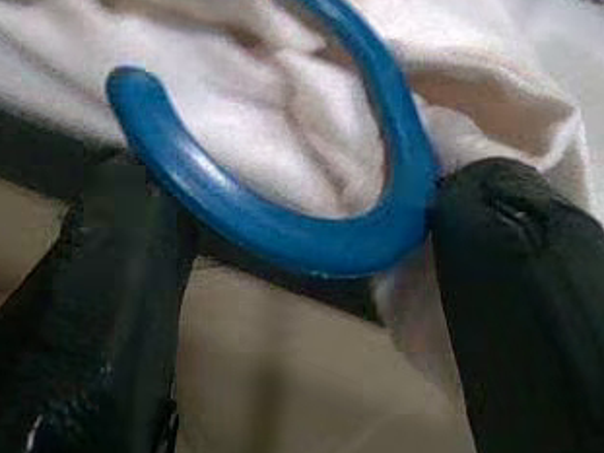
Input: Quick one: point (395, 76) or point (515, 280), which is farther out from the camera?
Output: point (395, 76)
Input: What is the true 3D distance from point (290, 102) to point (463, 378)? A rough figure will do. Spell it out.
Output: five centimetres
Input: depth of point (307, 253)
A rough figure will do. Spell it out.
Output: nine centimetres
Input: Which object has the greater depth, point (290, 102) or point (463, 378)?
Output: point (290, 102)
